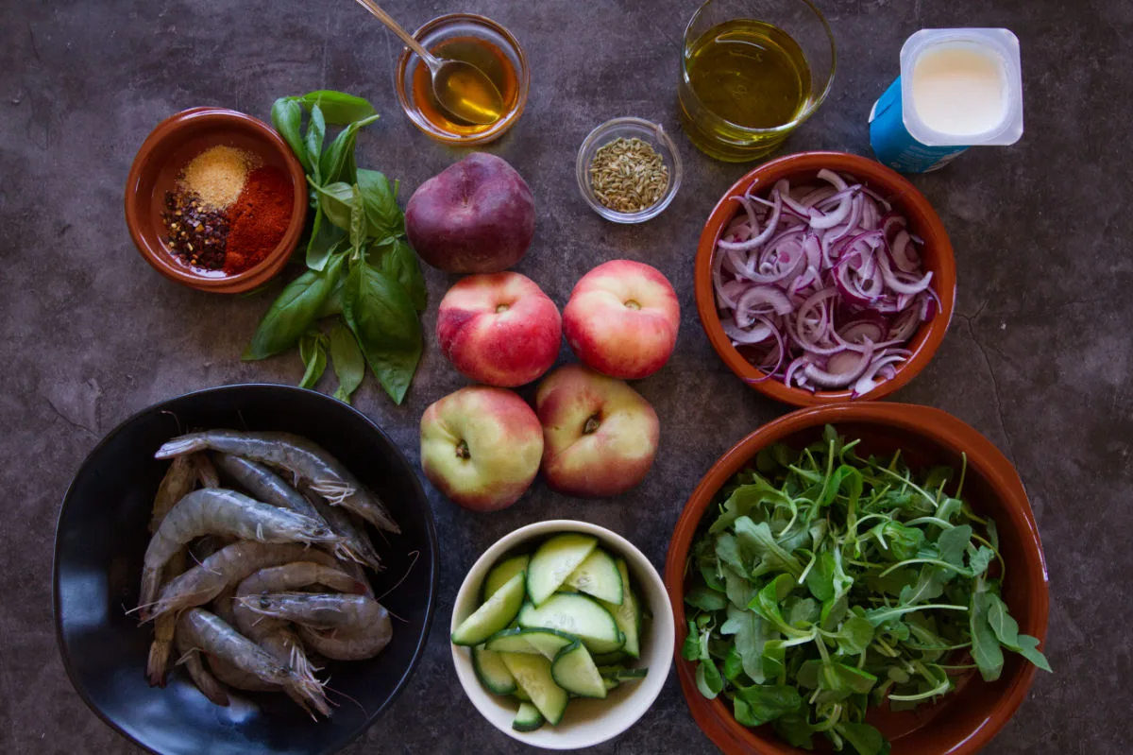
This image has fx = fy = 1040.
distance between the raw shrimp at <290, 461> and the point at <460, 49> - 273 mm
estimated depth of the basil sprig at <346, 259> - 624 mm
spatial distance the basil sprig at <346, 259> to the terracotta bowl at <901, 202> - 331 mm
